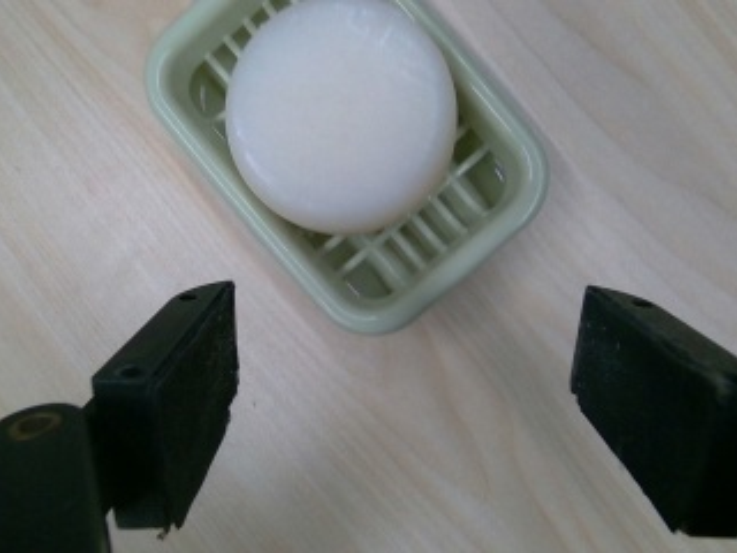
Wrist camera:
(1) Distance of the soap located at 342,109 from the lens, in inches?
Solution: 5.1 inches
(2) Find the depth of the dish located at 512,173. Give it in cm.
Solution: 15.6 centimeters
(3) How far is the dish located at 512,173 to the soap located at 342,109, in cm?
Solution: 5.9 centimeters
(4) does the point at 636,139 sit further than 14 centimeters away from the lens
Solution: yes
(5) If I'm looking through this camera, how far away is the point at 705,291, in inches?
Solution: 7.1 inches
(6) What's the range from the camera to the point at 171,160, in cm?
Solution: 18.9 centimeters
